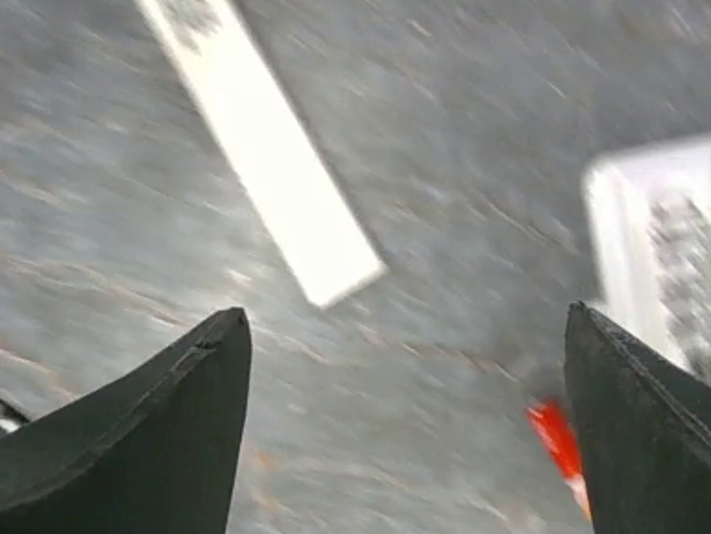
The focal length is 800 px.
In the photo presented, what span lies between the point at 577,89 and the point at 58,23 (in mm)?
190

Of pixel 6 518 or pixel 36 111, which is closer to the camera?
pixel 6 518

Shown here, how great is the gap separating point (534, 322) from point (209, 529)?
166 mm

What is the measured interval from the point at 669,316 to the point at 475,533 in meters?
0.101

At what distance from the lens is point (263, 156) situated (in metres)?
0.282

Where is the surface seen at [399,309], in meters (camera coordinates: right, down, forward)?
(0.016, 0.014, 0.275)

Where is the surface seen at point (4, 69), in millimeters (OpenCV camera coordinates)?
(-131, -74, 304)

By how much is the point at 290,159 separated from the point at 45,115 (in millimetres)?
97

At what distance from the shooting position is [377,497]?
28.1cm

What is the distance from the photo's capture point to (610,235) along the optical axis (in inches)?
9.46

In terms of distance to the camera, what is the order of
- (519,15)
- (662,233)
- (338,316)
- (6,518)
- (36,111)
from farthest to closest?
(36,111)
(338,316)
(519,15)
(662,233)
(6,518)

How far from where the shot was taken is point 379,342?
0.909 feet

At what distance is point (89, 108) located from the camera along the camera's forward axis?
297mm

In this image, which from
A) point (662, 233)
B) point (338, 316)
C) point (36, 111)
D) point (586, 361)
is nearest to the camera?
point (586, 361)

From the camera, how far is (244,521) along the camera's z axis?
0.292 metres

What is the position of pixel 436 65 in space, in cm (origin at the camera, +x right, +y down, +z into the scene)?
(2.8, -6.8, 26.7)

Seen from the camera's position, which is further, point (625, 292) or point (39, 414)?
point (39, 414)

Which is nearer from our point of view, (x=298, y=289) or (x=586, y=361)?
(x=586, y=361)

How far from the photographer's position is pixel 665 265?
232mm

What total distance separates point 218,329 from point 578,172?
16.4 cm

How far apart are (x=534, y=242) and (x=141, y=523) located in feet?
0.634

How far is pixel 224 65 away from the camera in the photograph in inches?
11.14

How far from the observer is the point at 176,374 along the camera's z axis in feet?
0.359
